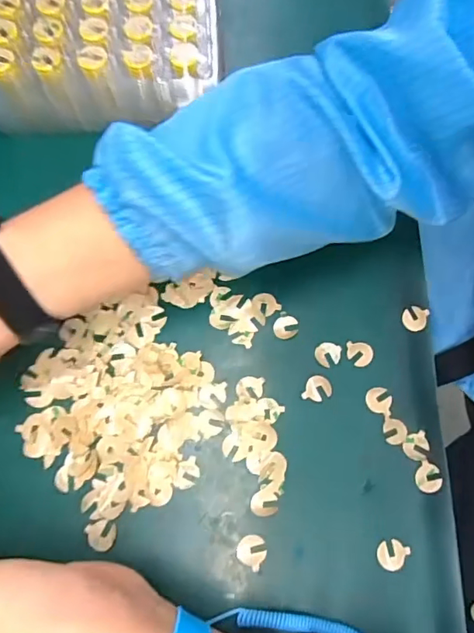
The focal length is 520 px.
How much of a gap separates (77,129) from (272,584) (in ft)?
1.152

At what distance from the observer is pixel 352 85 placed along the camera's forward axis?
0.274 metres

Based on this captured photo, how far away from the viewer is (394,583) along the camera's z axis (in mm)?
312

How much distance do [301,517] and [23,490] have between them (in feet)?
0.583

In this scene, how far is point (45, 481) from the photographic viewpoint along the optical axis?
0.345 m

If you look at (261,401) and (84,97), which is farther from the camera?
(84,97)

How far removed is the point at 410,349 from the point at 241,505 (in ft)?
0.513

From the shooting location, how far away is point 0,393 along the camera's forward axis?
0.362m

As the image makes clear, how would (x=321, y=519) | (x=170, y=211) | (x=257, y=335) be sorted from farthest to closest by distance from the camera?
(x=257, y=335)
(x=321, y=519)
(x=170, y=211)

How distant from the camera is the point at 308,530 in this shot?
326mm

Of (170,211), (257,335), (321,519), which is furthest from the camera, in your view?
(257,335)

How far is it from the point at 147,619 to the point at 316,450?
0.145 metres

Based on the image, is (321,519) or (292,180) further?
(321,519)

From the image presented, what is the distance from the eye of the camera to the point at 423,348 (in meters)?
0.359

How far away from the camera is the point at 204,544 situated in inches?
12.92

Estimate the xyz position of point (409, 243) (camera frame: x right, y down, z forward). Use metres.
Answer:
(0.127, -0.053, 0.368)

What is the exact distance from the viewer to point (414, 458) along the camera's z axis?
33.4 cm

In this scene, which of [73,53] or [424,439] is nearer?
[424,439]

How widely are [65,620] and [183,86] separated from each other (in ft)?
1.081

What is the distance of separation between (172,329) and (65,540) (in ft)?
0.489

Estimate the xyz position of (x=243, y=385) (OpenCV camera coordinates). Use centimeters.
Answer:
(0.7, 4.8, 35.6)

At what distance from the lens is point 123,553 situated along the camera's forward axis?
1.078ft

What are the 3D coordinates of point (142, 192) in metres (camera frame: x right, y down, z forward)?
(-0.046, -0.063, 0.274)
